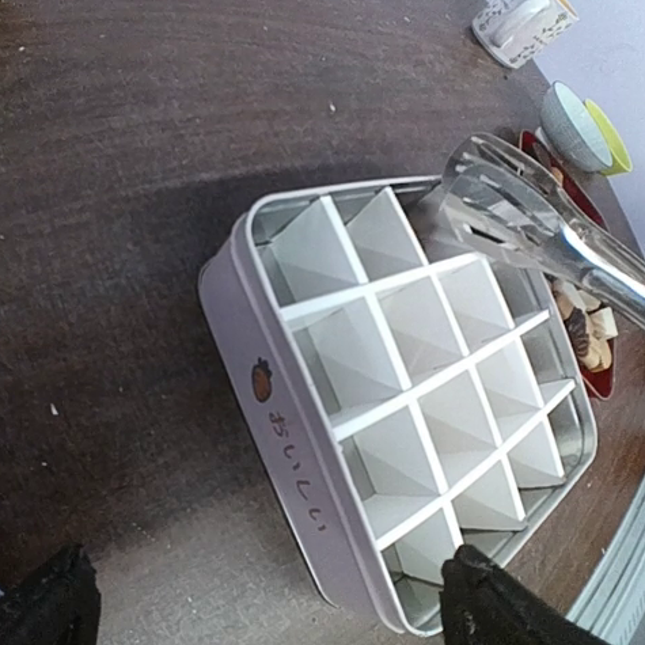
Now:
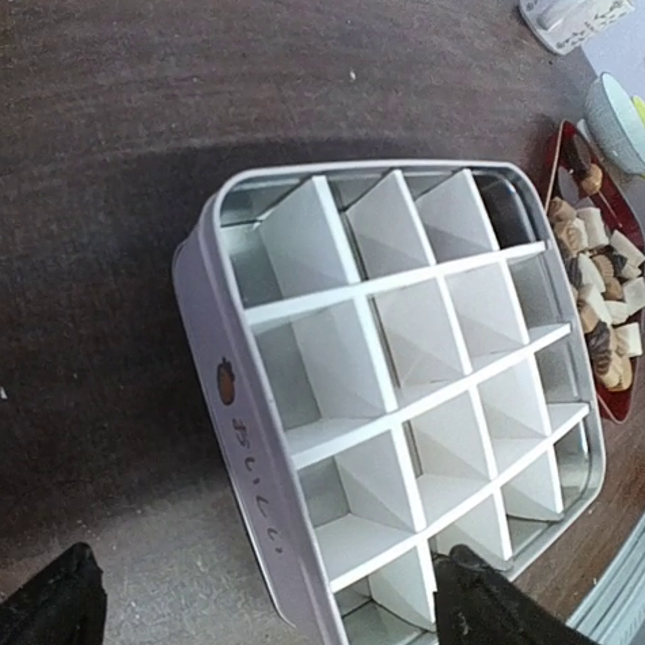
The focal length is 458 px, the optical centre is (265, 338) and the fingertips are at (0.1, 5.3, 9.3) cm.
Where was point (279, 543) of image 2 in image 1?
[322, 521]
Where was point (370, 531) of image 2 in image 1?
[395, 504]
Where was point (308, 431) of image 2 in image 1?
[334, 417]
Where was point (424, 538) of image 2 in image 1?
[448, 499]
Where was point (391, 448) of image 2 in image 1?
[410, 421]
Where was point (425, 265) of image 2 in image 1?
[420, 265]
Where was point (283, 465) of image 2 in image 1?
[325, 441]
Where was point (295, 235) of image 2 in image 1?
[307, 248]
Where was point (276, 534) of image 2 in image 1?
[318, 513]
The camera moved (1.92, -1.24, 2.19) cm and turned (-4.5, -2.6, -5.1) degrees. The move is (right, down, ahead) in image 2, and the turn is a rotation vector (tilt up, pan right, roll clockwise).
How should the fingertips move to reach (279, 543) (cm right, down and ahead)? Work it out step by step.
Same point in image 1: (322, 521)
Lens distortion: large, but it mostly cancels out here
Corrected for the turn = (322, 521) rotated by (4.5, 2.6, 5.1) degrees = (327, 487)
Disparity in y = 487 - 543 = -56 px
Pixels from centre = 487 - 338 = 149 px
Depth = (focal length · move down - pixels from centre · move ahead) / disparity = (458 · (-1.24) - 149 · 2.19) / (-56) = (-567.92 - 326.31) / (-56) = -894.23 / (-56) = 16.0 cm
Right of the camera ≈ 0.5 cm
Down from the camera ≈ 7.7 cm
From the fingertips = (right, down, depth) - fingertips = (0.5, 7.7, 16.0) - (0.1, 5.3, 9.3) = (0.4, 2.4, 6.7) cm
Between the fingers? no
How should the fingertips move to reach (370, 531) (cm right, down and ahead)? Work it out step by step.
Same point in image 1: (395, 504)
Lens distortion: large, but it mostly cancels out here
Corrected for the turn = (395, 504) rotated by (4.5, 2.6, 5.1) degrees = (400, 478)
Disparity in y = 478 - 531 = -53 px
Pixels from centre = 478 - 338 = 140 px
Depth = (focal length · move down - pixels from centre · move ahead) / disparity = (458 · (-1.24) - 140 · 2.19) / (-53) = (-567.92 - 306.6) / (-53) = -874.52 / (-53) = 16.5 cm
Right of the camera ≈ 4.1 cm
Down from the camera ≈ 7.5 cm
From the fingertips = (right, down, depth) - fingertips = (4.1, 7.5, 16.5) - (0.1, 5.3, 9.3) = (4.0, 2.2, 7.2) cm
Between the fingers? no
